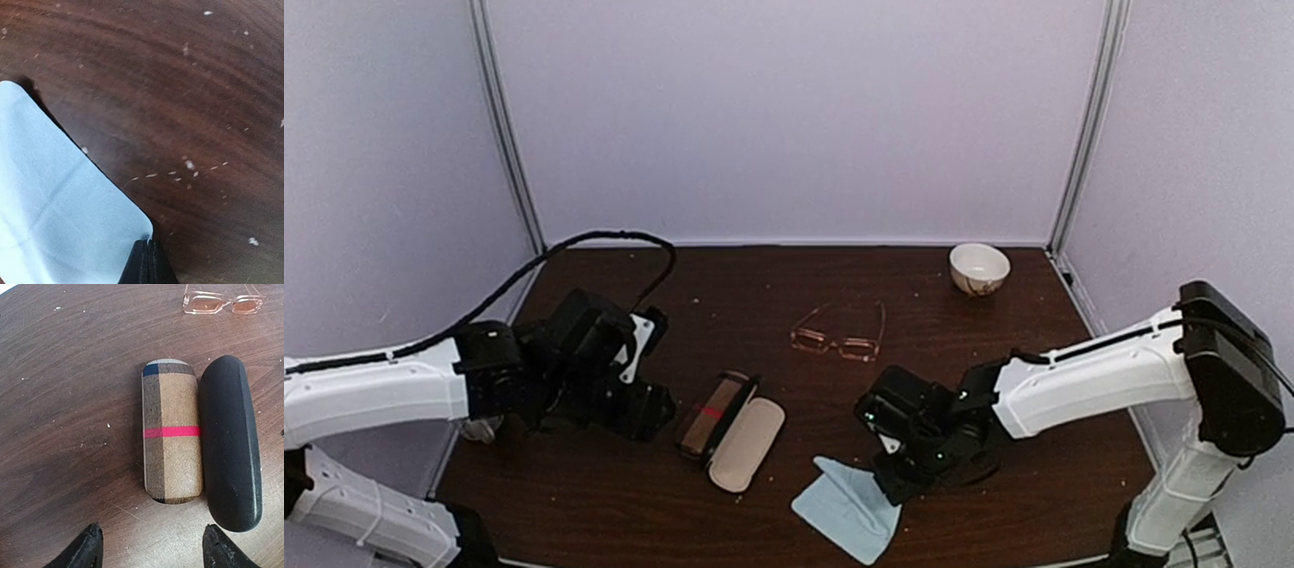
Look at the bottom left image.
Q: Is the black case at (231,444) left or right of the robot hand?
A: right
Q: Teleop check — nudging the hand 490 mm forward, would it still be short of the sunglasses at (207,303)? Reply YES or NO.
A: NO
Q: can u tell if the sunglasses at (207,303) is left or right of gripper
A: right
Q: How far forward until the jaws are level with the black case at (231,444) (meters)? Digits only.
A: 0.068
